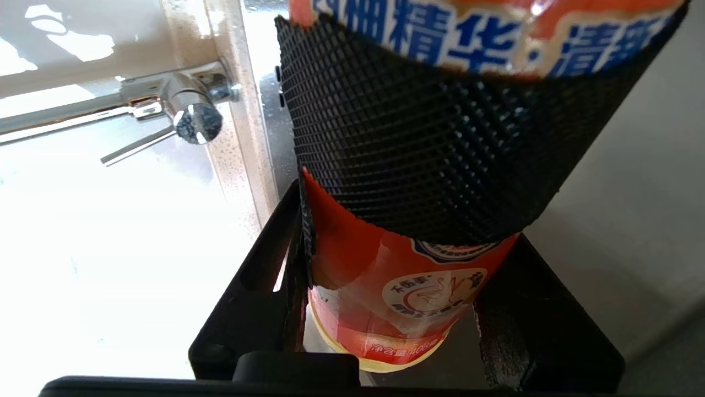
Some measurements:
**Question:** I need the actual distance from the surface at x=634, y=322 to the surface at x=65, y=177, not the on-screen one.
**Answer:** 600 mm.

**Question:** I need the actual distance from the surface at x=37, y=350 to the surface at x=198, y=34, not the on-screen one.
**Answer:** 497 mm.

**Question:** I need the actual distance from the surface at x=594, y=220 to the surface at x=106, y=361, not the on-screen one.
**Answer:** 717 mm.

**Question:** How far does the camera sit from the surface at x=198, y=34?
**Answer:** 389 mm.

**Question:** Would the surface at x=106, y=361 be farther from the viewpoint than the surface at x=37, y=350?
**Answer:** Yes.

**Question:** Check whether the distance from the camera to the surface at x=255, y=289 exceeds 140 mm.
**Answer:** No.

**Question:** please estimate depth for the surface at x=65, y=177
**Answer:** 407 mm.

**Question:** What's the distance from my viewpoint to the surface at x=594, y=220?
**Answer:** 318 mm.

